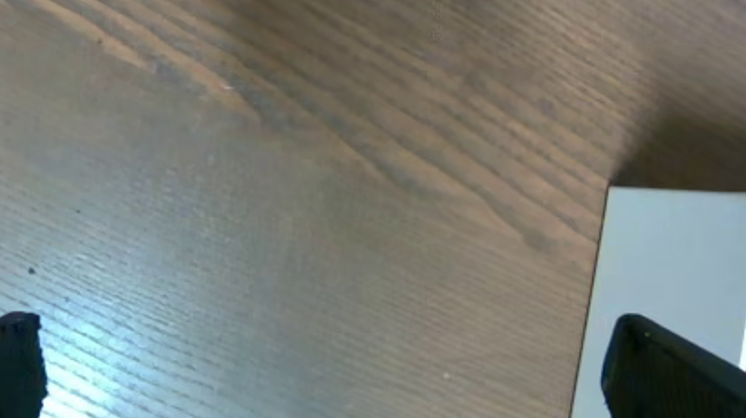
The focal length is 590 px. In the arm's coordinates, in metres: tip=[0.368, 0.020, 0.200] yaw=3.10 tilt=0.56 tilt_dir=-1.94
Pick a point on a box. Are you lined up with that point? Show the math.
Box: pixel (683, 237)
Where the gripper would land: (233, 234)
Offset right in the picture: about 0.209 m
Offset up in the picture: about 0.001 m
Picture right, in the arm's axes = (cos(yaw), sin(yaw)) = (cos(3.10), sin(3.10)) = (-0.999, 0.042)
Picture up, in the arm's axes = (-sin(yaw), cos(yaw)) = (-0.042, -0.999)
Move = offset right * picture right + offset up * picture up = 0.209 * (-0.999, 0.042) + 0.001 * (-0.042, -0.999) = (-0.209, 0.008) m
Goal = tip + move = (0.368, 0.020) + (-0.209, 0.008) = (0.159, 0.028) m
Distance to move = sqrt((-0.209)^2 + 0.008^2) = 0.209 m
Lined up (within 0.02 m)? 0.209 >= 0.02, so no
